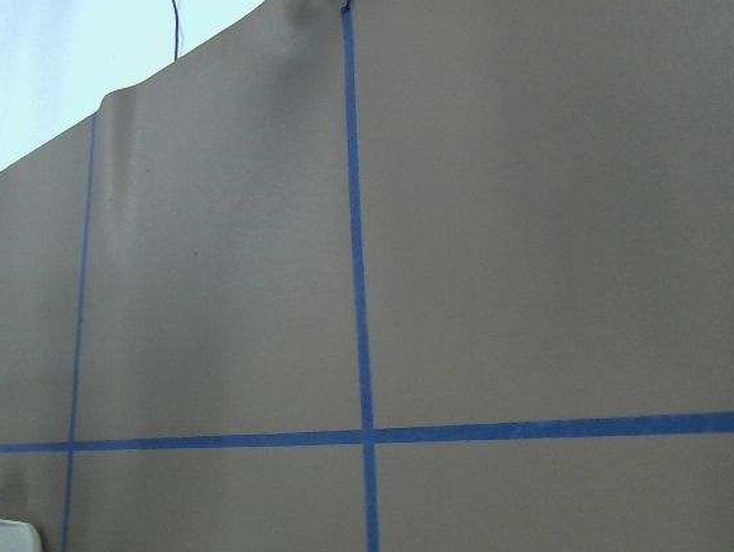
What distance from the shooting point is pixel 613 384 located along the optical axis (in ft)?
1.099

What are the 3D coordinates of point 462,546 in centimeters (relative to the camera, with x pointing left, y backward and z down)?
(-5.7, -36.8, 16.2)

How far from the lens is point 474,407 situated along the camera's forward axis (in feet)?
1.248

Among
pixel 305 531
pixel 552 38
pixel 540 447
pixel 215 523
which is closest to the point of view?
pixel 540 447

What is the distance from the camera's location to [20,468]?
70.9 centimetres

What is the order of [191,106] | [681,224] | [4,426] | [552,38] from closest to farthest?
[681,224] < [552,38] < [191,106] < [4,426]

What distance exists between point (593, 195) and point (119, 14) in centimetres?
90.4

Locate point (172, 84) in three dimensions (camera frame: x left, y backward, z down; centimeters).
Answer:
(20.8, -65.9, -20.5)

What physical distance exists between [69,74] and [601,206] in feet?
3.294

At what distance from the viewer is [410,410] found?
407mm

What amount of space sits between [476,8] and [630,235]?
0.201 metres

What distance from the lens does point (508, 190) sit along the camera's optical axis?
0.395 meters

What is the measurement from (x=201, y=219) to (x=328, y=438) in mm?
256

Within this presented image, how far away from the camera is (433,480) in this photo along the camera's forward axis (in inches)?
15.26

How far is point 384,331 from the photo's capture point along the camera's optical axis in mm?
433

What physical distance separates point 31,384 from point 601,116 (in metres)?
0.690

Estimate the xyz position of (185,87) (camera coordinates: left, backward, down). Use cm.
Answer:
(18.9, -64.2, -19.7)

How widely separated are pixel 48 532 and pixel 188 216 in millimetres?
378

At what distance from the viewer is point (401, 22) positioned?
476 millimetres

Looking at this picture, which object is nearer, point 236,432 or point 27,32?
point 236,432

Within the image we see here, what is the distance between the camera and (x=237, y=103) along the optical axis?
1.912ft

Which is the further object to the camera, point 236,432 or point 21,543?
point 21,543

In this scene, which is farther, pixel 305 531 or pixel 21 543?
pixel 21 543
